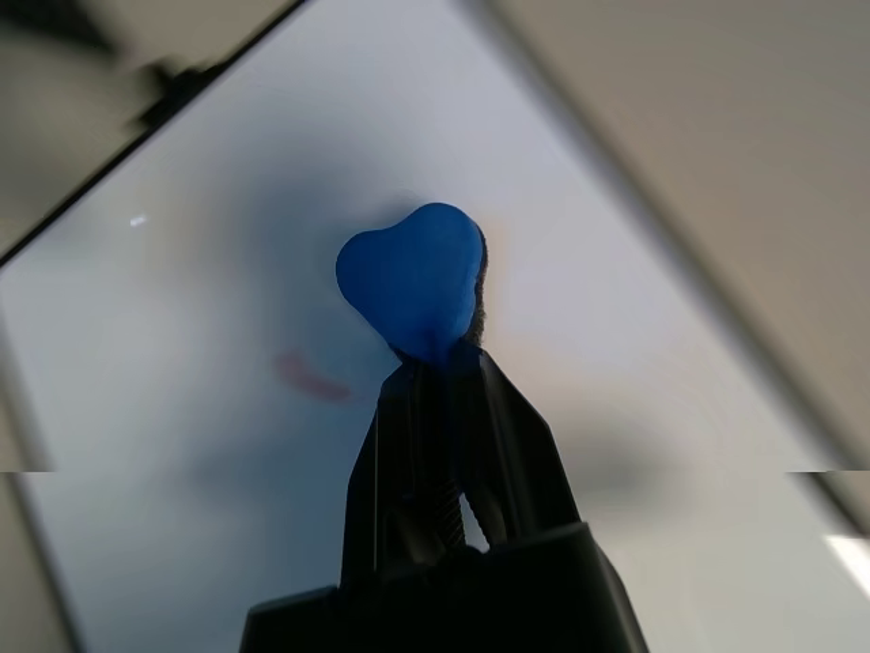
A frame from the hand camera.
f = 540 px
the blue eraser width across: 3.7 centimetres
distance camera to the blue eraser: 13.8 centimetres
